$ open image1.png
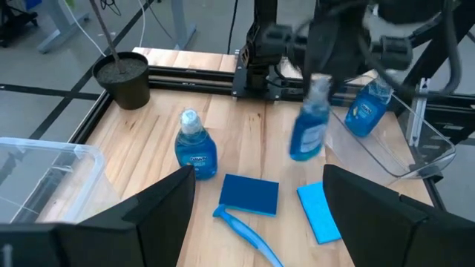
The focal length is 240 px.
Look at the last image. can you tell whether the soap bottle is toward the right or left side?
right
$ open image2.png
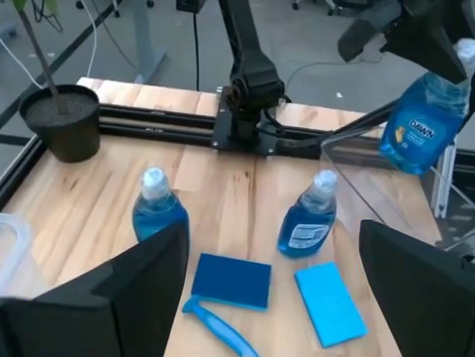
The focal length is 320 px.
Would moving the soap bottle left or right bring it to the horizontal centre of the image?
right
